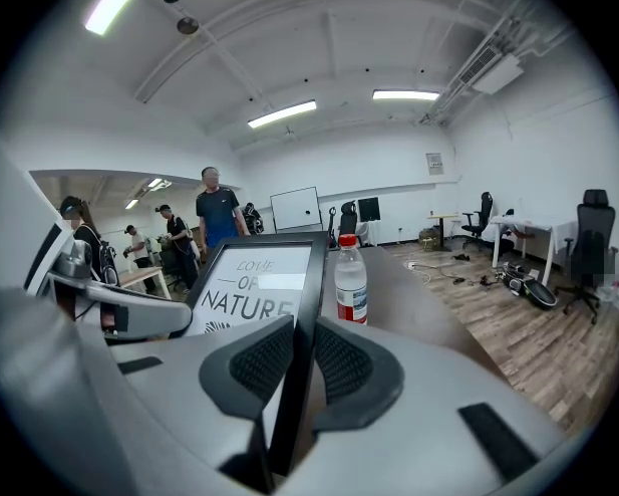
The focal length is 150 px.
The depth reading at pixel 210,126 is 2.4 m.
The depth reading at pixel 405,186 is 3.2 m.
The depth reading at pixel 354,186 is 3.4 m.
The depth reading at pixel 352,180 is 3.4 m.
